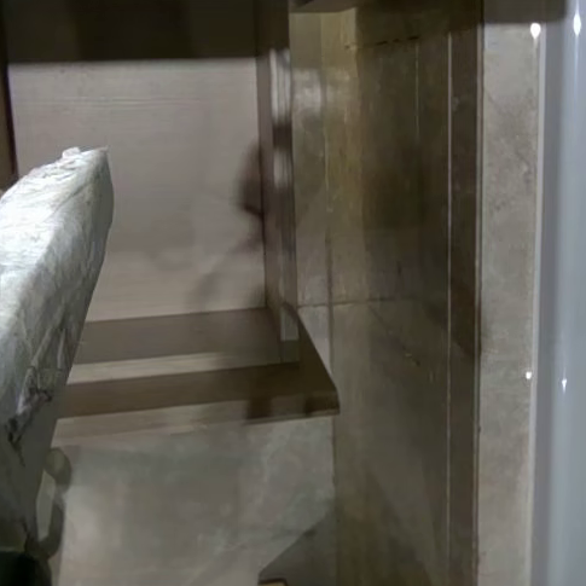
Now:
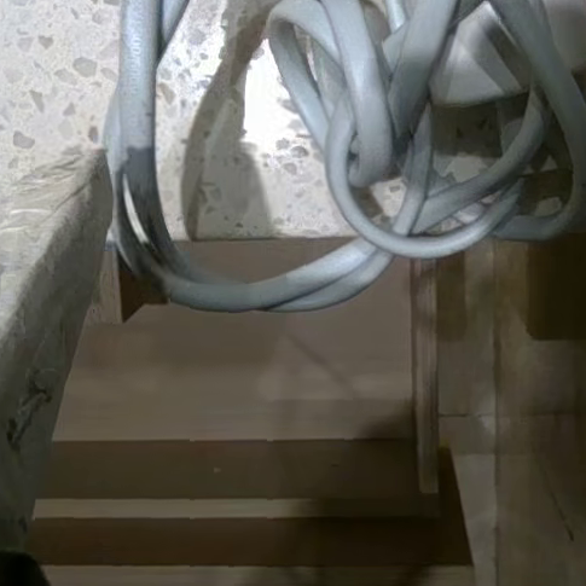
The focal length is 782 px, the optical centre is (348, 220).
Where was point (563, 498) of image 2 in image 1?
[406, 329]
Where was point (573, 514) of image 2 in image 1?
[417, 337]
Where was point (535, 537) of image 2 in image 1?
[378, 379]
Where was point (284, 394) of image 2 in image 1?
[144, 269]
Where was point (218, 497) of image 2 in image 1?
[88, 365]
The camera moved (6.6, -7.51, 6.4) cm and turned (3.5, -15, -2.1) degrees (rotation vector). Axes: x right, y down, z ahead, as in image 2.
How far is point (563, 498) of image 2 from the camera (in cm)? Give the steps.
Same point in image 1: (406, 329)
Lens distortion: small
Corrected for the turn = (406, 329) rotated by (-3.5, 15, 2.1) degrees = (617, 392)
Parallax in y = 392 - 498 = -106 px
Pixels from centre = 392 - 220 = 172 px
Depth = (focal length * move down - pixels from centre * move ahead) / parallax = (782 * (-7.51) - 172 * 6.4) / (-106) = (-5872.82 - 1100.8) / (-106) = -6973.62 / (-106) = 65.8 cm
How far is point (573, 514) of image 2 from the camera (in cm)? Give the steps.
Same point in image 1: (417, 337)
Lens distortion: small
Corrected for the turn = (417, 337) rotated by (-3.5, 15, 2.1) degrees = (630, 402)
Parallax in y = 402 - 514 = -112 px
Pixels from centre = 402 - 220 = 182 px
Depth = (focal length * move down - pixels from centre * move ahead) / parallax = (782 * (-7.51) - 182 * 6.4) / (-112) = (-5872.82 - 1164.8) / (-112) = -7037.62 / (-112) = 62.8 cm
